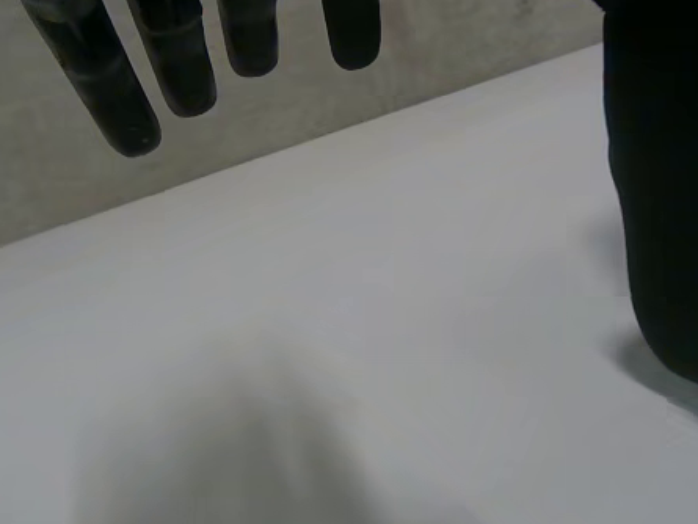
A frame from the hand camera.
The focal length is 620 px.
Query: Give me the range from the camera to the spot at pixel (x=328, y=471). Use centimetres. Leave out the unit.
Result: 21.5
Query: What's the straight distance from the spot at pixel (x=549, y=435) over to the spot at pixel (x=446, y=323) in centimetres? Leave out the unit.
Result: 8.6
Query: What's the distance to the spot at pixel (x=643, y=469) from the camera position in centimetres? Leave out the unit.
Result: 18.3
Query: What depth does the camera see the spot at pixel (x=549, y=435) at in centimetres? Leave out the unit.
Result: 20.5
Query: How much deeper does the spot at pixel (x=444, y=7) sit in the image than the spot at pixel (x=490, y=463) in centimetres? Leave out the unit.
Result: 51.4
